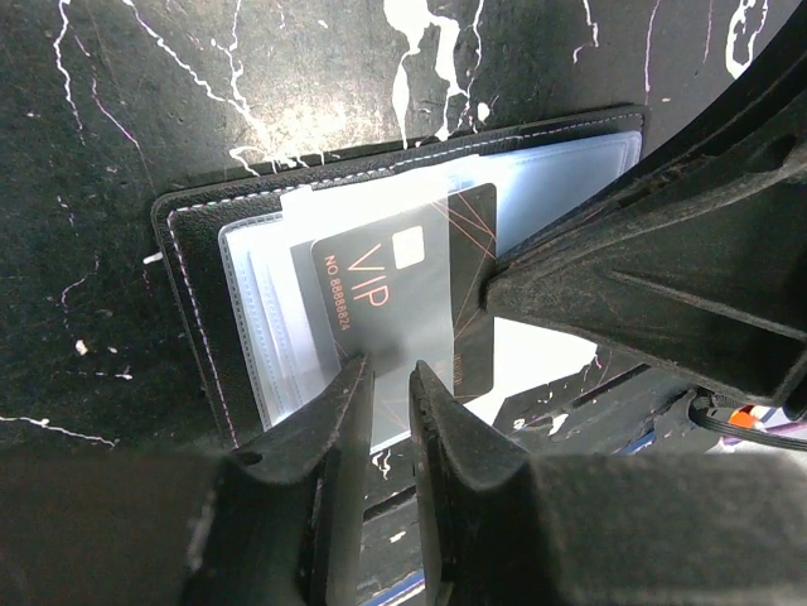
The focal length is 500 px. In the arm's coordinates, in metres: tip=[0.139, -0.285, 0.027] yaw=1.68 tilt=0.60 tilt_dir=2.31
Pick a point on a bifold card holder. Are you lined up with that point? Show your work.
Bifold card holder: pixel (304, 268)
Going straight down, the gripper lands at: (380, 360)
Error right in the image ≈ -0.020 m
Error up in the image ≈ 0.035 m
Image right, in the arm's axes = (cos(yaw), sin(yaw)) = (cos(1.68), sin(1.68)) = (-0.109, 0.994)
Image up, in the arm's axes = (-sin(yaw), cos(yaw)) = (-0.994, -0.109)
Move = error right · image right + error up · image up = -0.020 · (-0.109, 0.994) + 0.035 · (-0.994, -0.109) = (-0.033, -0.024) m
Goal = tip + move = (0.139, -0.285) + (-0.033, -0.024) = (0.106, -0.309) m
Length of the move = √((-0.033)² + (-0.024)²) = 0.041 m
Lined up (within 0.02 m)? 0.041 ≥ 0.02, so no
